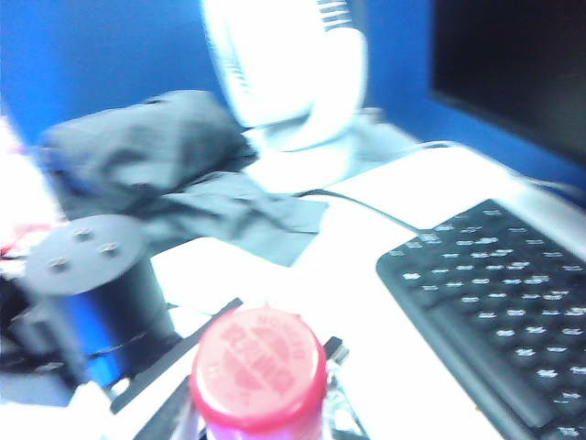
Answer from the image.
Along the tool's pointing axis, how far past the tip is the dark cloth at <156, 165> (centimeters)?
38.4 centimeters

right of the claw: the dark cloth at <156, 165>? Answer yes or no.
No

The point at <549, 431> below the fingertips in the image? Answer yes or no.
Yes

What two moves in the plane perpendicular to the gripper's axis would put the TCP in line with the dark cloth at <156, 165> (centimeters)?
16.6 centimeters to the left; 12.1 centimeters down

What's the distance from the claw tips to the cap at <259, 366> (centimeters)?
0.3 centimeters

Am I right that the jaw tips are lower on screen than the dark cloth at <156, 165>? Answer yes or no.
Yes

